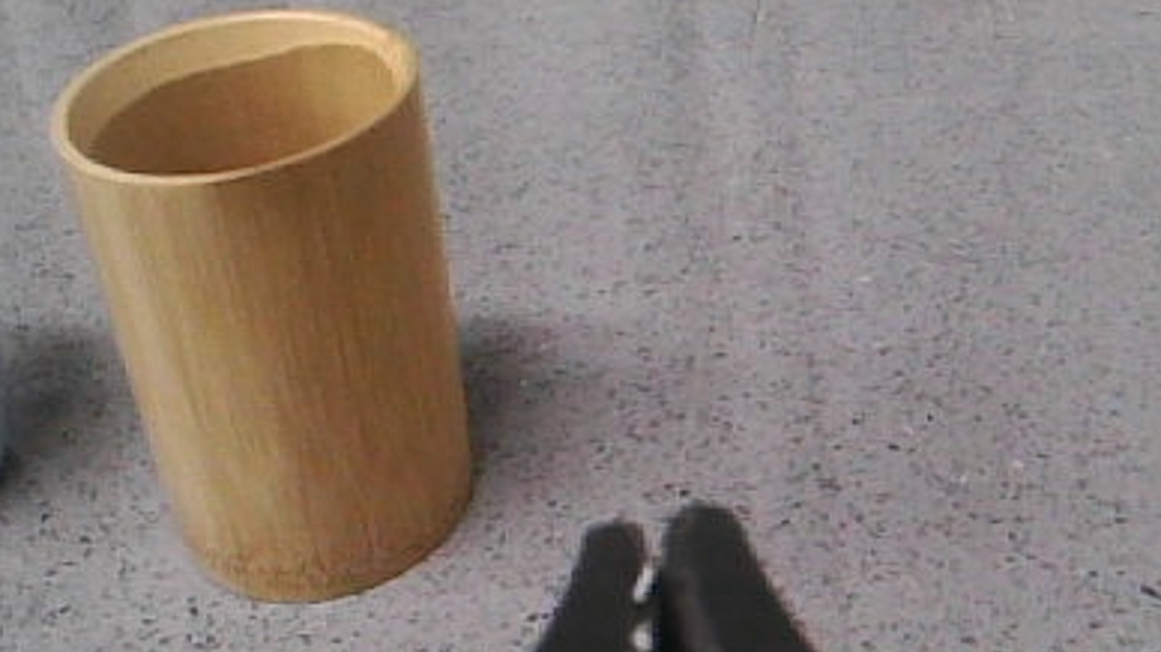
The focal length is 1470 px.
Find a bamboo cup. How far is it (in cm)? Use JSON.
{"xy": [252, 363], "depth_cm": 32.9}
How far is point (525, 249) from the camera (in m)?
0.504
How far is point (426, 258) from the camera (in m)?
0.347
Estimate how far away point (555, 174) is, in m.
0.544
